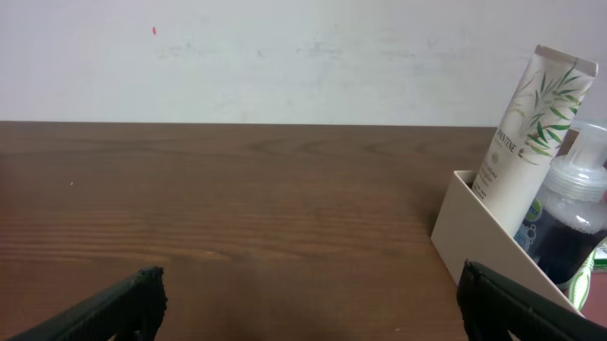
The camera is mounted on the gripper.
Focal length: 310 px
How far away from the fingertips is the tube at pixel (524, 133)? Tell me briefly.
My estimate: 22.0cm.

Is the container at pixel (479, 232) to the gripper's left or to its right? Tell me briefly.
Right for the container at pixel (479, 232).

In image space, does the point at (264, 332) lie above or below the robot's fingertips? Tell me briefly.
The point at (264, 332) appears below the robot's fingertips in the frame.

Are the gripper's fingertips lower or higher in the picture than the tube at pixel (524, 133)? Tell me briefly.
The gripper's fingertips are lower in the picture.

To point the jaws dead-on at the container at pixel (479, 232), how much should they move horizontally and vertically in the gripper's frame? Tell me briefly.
It's 14.8cm right and 9.0cm down in the gripper's frame.

